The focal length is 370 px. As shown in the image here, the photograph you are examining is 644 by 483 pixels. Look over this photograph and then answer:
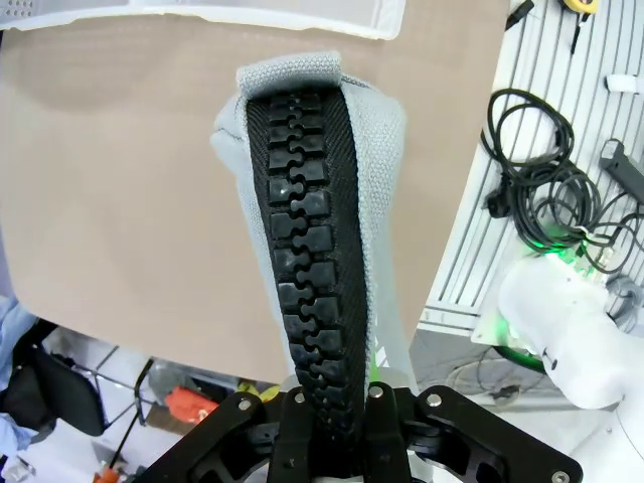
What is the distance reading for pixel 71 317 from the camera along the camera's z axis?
43.8cm

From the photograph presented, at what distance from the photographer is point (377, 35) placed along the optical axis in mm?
234

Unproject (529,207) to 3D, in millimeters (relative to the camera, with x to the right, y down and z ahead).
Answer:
(298, -58, 472)

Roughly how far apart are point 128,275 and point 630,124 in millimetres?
788

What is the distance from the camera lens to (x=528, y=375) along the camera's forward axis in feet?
5.163

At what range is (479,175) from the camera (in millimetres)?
481

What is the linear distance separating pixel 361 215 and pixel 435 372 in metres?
1.627

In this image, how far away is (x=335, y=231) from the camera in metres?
0.075

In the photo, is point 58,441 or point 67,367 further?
point 58,441

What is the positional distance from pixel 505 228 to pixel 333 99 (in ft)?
1.651

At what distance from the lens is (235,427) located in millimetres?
92

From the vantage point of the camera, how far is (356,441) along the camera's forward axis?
8.9cm

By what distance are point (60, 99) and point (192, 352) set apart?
1.183 ft

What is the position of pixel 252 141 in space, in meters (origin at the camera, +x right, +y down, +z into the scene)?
(-0.017, -0.025, 0.082)

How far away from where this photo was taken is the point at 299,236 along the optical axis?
76mm

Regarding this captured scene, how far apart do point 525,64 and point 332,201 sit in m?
0.508

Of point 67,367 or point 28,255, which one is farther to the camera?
point 67,367

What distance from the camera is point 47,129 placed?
331mm

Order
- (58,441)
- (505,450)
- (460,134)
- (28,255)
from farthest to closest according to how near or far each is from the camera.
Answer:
(58,441), (28,255), (460,134), (505,450)

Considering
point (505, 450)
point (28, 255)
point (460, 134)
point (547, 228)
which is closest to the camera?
point (505, 450)

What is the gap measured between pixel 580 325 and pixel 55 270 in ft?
2.274

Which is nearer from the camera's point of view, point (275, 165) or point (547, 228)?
point (275, 165)

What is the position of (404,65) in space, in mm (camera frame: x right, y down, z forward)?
(75, -171, 310)
